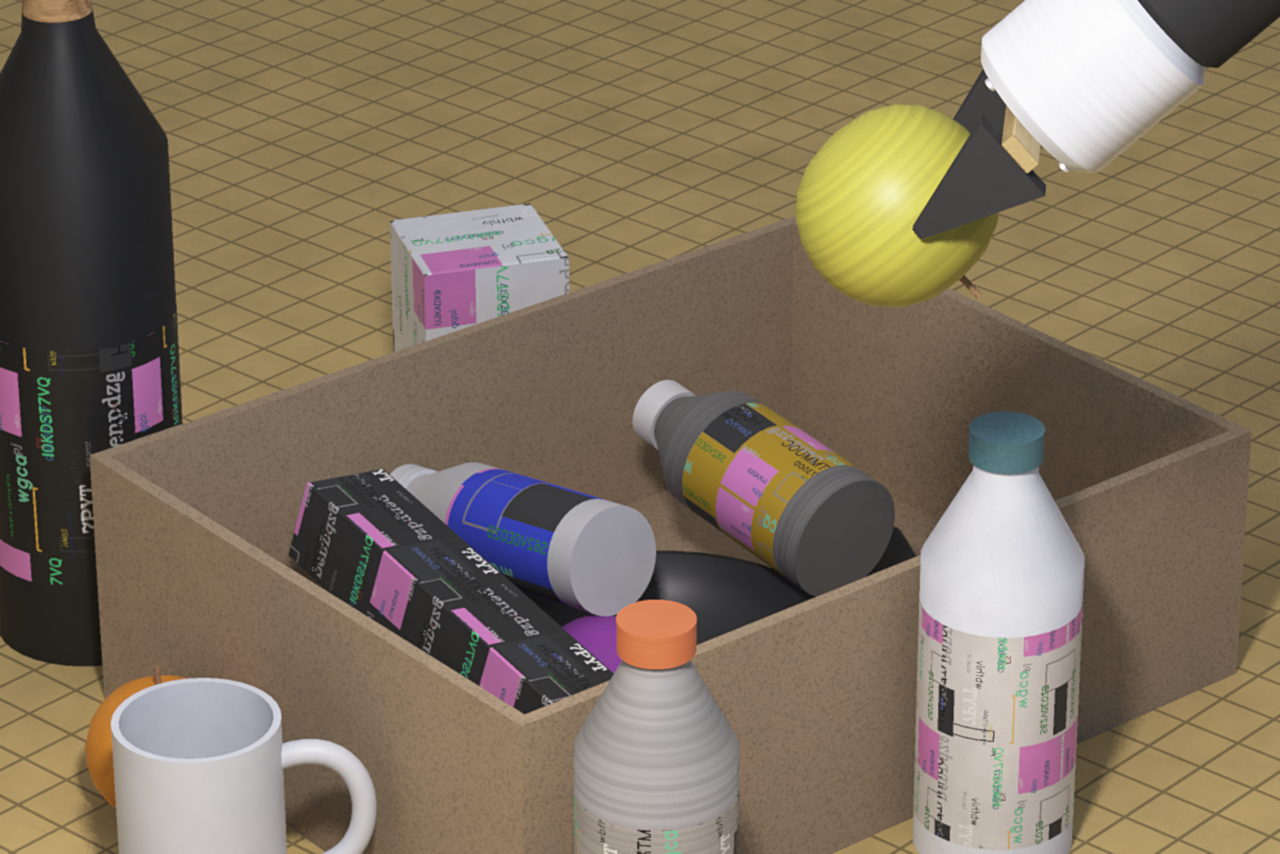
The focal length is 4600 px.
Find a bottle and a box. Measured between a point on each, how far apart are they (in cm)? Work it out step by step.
Bottle: at (767, 485), depth: about 200.4 cm
Box: at (436, 591), depth: about 191.0 cm
Difference across the image: about 14.6 cm
Depth difference = 200.4 - 191.0 = 9.4 cm
Straight-line distance = sqrt(difference across the image^2 + depth difference^2) = sqrt(14.6^2 + 9.4^2) = 17.4 cm
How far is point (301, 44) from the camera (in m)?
2.723
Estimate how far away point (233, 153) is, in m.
2.575
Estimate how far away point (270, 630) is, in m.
1.891
